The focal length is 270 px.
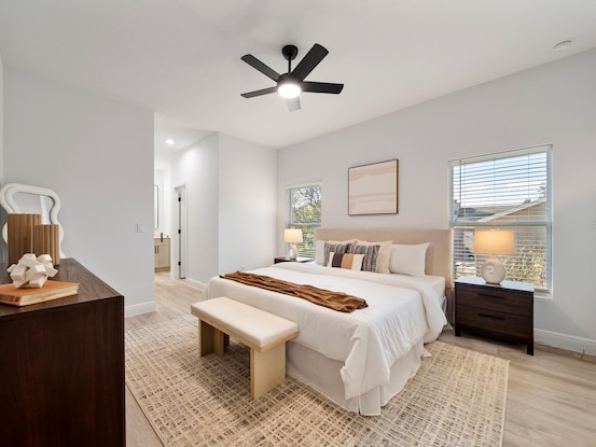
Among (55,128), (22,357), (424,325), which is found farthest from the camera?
(55,128)

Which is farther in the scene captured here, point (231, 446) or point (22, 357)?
point (231, 446)

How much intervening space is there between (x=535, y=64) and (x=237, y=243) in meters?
4.43

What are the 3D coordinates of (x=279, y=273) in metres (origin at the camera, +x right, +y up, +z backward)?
(-0.24, -0.61, -3.27)

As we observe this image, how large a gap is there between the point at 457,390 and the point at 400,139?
296 centimetres

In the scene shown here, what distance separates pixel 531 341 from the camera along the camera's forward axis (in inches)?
99.1

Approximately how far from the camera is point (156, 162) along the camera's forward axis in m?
6.25

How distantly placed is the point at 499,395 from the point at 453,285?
1.41 metres

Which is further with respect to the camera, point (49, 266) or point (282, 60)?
point (282, 60)

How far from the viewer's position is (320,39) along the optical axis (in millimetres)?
2257

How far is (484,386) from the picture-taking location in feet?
6.67

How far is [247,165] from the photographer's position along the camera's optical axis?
4.91 meters

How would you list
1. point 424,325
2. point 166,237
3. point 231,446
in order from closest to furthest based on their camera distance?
point 231,446, point 424,325, point 166,237

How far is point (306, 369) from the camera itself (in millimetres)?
2014

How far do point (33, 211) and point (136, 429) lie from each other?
2465 mm

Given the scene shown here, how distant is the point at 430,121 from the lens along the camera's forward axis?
346 centimetres

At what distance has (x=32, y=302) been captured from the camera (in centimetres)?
78

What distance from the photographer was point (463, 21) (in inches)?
83.4

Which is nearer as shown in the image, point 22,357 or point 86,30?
point 22,357

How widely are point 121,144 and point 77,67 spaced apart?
933mm

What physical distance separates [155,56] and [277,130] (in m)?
2.24

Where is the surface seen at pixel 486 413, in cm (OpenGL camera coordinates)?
(120, -121, -175)

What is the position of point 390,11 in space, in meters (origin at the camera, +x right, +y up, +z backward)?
(0.68, 1.57, -2.00)
